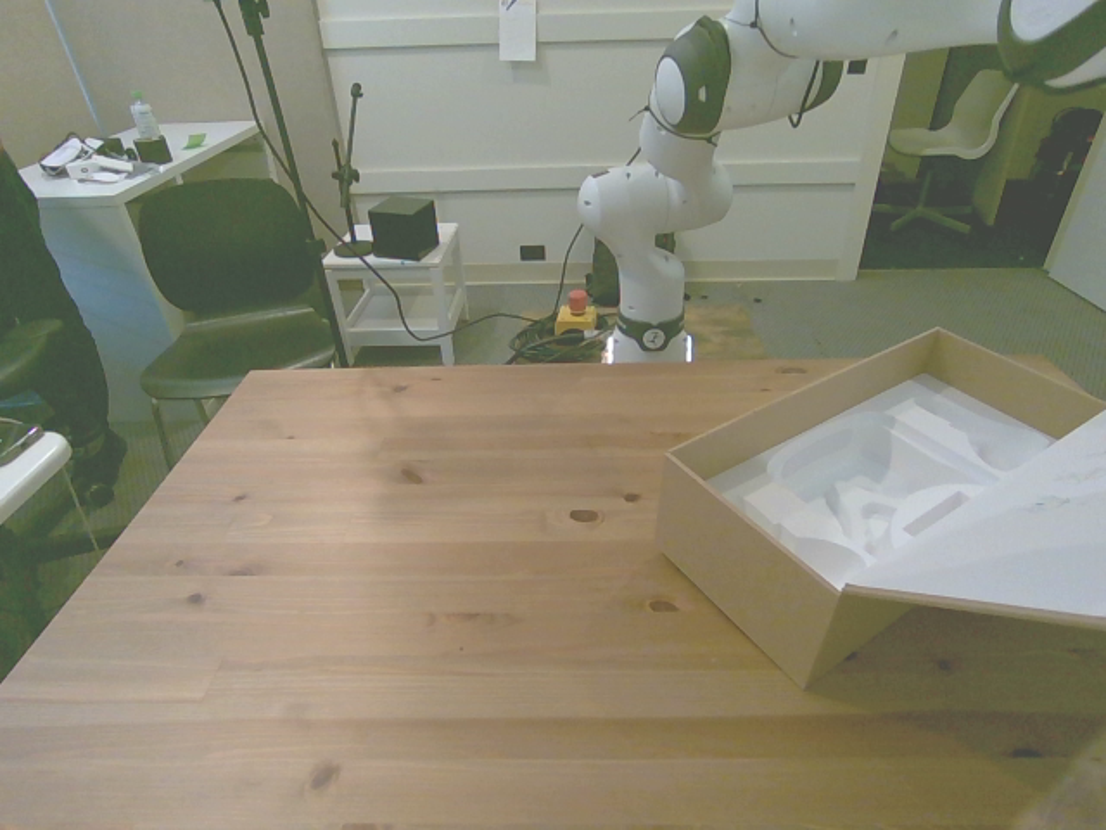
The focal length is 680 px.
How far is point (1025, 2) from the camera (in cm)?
42.1
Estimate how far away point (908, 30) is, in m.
0.58
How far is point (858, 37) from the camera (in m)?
0.59
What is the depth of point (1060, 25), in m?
0.40
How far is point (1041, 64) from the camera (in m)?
0.42
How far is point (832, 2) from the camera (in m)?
0.58
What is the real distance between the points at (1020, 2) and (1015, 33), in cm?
1.7
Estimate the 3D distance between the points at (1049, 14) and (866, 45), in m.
0.20
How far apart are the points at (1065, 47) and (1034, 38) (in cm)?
1.9
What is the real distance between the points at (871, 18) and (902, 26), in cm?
2.8
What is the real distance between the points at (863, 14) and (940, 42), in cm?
7.5
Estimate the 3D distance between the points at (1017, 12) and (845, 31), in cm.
18.1
